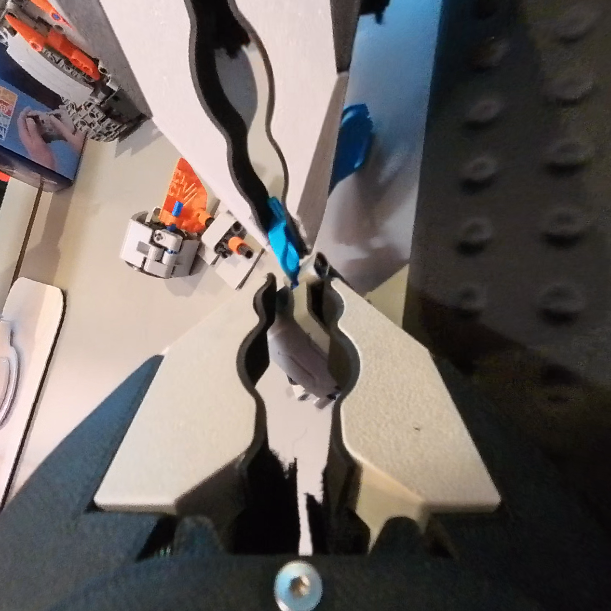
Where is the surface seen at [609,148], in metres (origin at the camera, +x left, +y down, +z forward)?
(-0.082, -0.043, 0.108)

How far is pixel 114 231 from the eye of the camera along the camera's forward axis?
1.086ft

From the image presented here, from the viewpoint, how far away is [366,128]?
6.78 inches

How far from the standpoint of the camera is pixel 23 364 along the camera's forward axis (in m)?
0.373

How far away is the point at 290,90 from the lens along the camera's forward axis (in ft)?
0.373

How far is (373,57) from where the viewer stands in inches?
7.84

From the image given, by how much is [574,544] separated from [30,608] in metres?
0.076

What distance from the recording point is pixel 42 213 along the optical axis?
46.3 cm

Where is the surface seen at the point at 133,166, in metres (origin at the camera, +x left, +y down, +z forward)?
(0.150, -0.120, 0.340)

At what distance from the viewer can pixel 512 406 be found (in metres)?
0.106

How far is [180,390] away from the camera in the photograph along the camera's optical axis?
0.273ft

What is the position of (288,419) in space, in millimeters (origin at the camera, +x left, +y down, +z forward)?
(8, 52, 175)

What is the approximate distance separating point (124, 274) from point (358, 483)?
0.283 metres

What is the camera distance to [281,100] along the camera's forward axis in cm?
11.6

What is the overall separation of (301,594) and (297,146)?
11.4 centimetres
